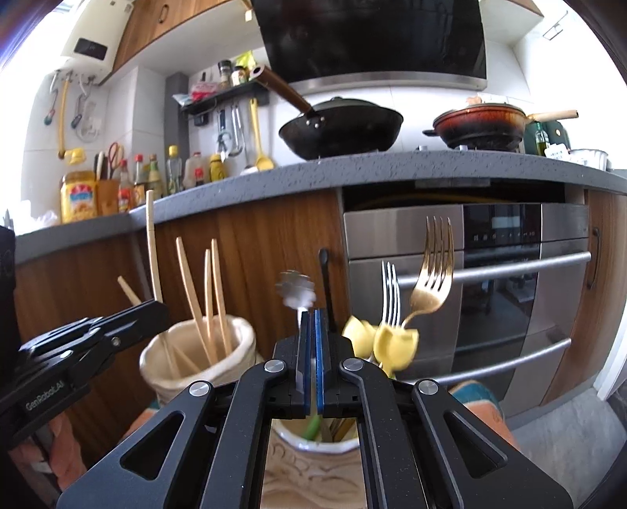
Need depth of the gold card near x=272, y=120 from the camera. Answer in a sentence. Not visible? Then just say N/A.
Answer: N/A
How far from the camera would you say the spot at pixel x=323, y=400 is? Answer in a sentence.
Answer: The camera depth at the spot at pixel x=323, y=400 is 6.7 cm.
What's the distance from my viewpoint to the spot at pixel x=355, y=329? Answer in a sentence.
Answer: From where the picture was taken, the spot at pixel x=355, y=329 is about 15.1 cm away.
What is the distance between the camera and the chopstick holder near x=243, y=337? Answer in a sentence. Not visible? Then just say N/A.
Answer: The camera sees the chopstick holder near x=243, y=337 at a depth of 14.1 cm.
